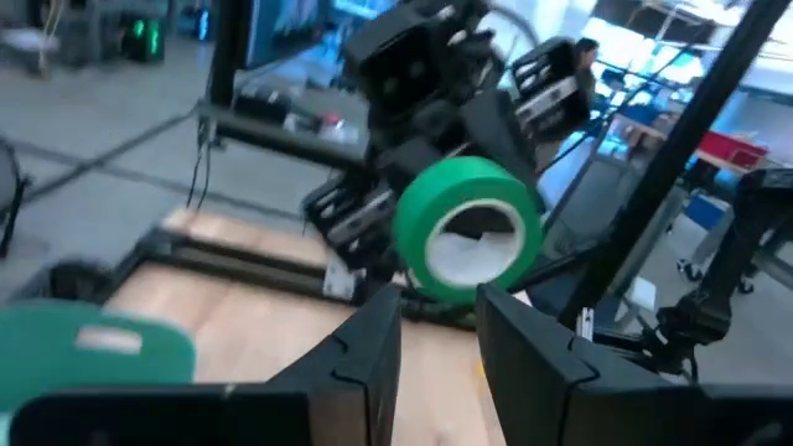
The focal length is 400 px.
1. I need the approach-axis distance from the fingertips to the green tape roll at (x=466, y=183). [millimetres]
62mm
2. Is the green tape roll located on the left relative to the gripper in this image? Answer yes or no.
no
